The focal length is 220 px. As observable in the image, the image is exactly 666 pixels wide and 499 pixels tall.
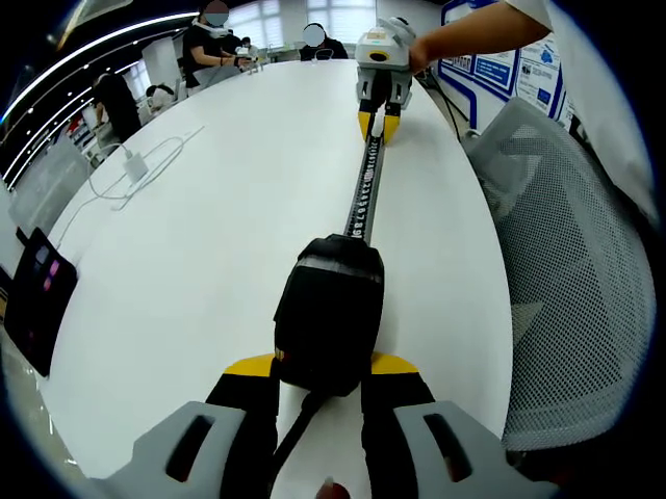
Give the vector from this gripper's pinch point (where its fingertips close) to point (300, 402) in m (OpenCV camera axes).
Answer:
(-0.023, 0.047, 0.012)

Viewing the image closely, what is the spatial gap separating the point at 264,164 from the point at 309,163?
0.066 m

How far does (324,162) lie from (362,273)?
9.43 inches

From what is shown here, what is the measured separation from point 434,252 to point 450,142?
0.274 m

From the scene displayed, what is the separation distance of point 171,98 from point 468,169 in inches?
129.84

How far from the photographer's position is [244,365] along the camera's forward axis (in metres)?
0.090

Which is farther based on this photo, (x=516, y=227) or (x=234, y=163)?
(x=234, y=163)

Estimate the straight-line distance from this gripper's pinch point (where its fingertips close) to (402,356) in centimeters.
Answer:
6.3

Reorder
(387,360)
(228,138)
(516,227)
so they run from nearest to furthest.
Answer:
1. (387,360)
2. (516,227)
3. (228,138)

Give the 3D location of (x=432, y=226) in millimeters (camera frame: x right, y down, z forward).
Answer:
(112, -28, 216)

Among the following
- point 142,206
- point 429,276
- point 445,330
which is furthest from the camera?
point 142,206

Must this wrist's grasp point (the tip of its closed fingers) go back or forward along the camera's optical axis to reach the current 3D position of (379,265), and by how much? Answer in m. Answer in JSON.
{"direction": "back", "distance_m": 0.023}

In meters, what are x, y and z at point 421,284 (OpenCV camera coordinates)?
(0.082, 0.028, 0.179)

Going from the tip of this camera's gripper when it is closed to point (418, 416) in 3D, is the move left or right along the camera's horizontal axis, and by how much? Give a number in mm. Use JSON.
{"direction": "right", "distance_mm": 27}

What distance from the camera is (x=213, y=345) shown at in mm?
153

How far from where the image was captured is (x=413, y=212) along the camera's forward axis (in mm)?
228

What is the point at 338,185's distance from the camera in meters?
0.255

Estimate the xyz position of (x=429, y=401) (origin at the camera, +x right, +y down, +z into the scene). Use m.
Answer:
(0.039, 0.057, 0.063)

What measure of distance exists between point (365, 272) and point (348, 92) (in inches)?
25.54

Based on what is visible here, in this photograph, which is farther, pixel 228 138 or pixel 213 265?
pixel 228 138

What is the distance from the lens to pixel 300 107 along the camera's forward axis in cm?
43.9

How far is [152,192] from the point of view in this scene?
0.283 m

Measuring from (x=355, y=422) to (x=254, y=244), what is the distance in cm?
18.0

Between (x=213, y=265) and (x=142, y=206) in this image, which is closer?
(x=213, y=265)

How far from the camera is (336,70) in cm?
80.2

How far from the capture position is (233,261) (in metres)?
0.199

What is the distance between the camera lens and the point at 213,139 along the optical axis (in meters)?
0.369
